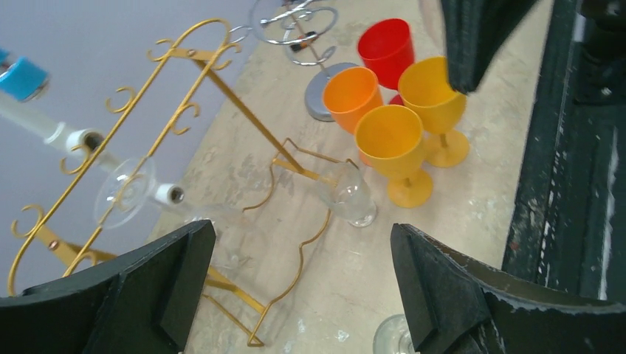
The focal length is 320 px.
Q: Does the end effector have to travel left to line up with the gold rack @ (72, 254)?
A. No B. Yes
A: B
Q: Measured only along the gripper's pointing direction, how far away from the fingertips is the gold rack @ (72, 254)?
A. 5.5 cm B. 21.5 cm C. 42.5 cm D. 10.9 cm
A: A
